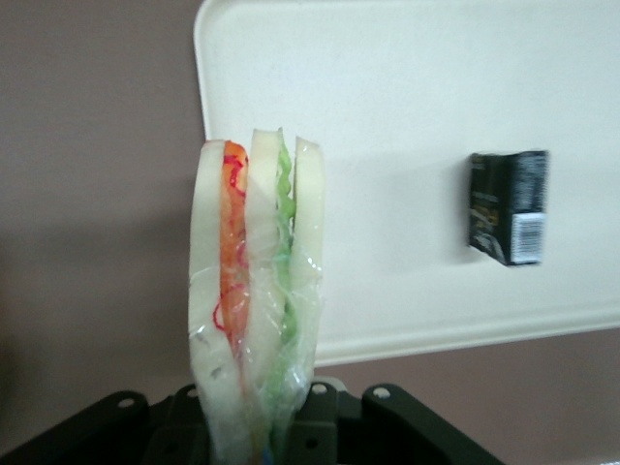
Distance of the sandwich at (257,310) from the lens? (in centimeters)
10cm
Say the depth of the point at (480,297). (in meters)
0.30m
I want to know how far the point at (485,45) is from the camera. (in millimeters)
266mm
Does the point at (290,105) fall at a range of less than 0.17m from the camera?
No
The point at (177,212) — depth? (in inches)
10in
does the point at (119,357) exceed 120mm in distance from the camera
Yes
